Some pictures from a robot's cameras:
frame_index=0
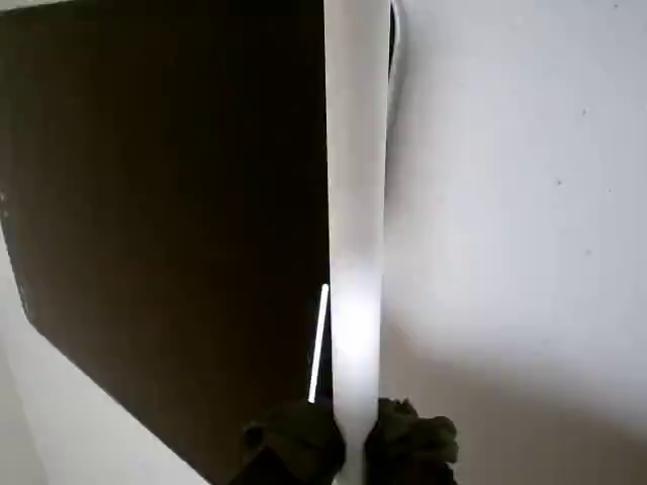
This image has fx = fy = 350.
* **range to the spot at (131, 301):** 18 centimeters
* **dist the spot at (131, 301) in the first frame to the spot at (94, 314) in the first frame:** 5 centimeters
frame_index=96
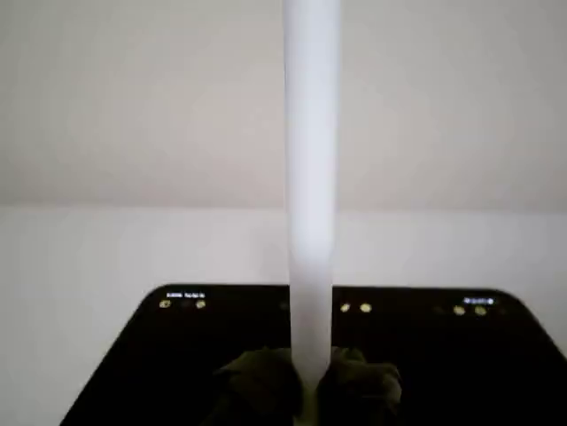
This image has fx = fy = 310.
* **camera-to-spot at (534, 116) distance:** 26 centimeters
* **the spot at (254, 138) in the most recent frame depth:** 29 centimeters
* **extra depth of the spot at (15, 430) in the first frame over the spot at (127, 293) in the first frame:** 27 centimeters
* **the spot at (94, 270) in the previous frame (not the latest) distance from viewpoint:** 19 centimeters
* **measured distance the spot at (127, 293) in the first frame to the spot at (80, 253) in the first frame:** 5 centimeters
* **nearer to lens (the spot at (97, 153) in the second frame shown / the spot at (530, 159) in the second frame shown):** the spot at (530, 159) in the second frame shown
